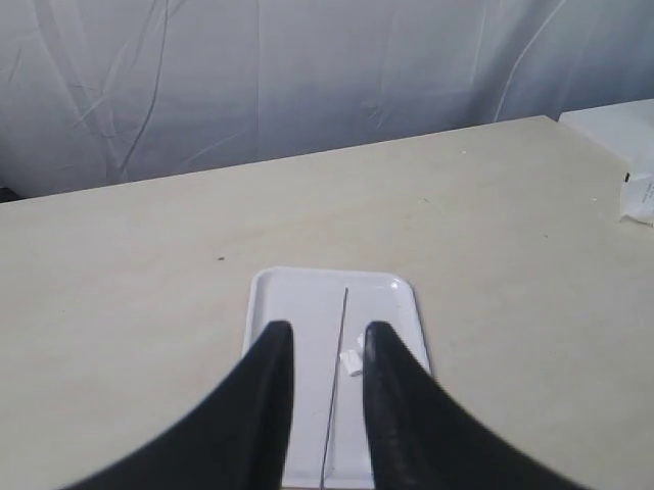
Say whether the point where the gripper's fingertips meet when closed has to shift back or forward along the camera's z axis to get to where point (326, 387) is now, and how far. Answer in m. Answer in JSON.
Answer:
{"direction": "forward", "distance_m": 0.387}

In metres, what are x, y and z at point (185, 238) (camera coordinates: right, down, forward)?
(-0.182, 0.021, 0.657)

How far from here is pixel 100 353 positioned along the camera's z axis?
1.689 ft

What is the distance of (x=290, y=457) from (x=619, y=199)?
673mm

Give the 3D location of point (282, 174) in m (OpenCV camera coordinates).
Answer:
(-0.067, -0.076, 0.789)

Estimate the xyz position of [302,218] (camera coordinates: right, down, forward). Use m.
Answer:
(-0.031, -0.005, 0.707)

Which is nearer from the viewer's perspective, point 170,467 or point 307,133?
point 170,467

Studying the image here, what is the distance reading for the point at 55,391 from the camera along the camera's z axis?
479mm

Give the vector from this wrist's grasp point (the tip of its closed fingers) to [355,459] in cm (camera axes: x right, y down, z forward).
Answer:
(2.5, 18.1, 33.4)

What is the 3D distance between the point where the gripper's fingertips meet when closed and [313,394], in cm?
40.4

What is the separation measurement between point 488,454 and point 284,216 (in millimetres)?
647

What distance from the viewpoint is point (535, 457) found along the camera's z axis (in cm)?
47.5

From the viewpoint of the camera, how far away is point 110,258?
24.25 inches

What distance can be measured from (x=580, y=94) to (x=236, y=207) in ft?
2.947

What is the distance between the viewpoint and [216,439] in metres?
0.069

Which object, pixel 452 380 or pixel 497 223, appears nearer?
pixel 452 380

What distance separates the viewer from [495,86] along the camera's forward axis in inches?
41.70

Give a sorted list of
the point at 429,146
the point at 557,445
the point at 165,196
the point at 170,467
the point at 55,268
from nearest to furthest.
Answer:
the point at 170,467, the point at 557,445, the point at 55,268, the point at 165,196, the point at 429,146

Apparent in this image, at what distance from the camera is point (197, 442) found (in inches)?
2.68

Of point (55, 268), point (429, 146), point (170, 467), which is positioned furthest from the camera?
point (429, 146)

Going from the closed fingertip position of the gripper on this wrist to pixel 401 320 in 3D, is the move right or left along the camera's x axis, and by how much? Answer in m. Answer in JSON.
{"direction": "right", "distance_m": 0.086}

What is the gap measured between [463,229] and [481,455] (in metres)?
0.679

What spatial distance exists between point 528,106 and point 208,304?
886 mm

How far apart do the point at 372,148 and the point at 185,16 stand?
0.359m

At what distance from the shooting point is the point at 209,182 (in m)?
0.755

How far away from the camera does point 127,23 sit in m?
0.728

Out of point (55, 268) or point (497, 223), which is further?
point (497, 223)
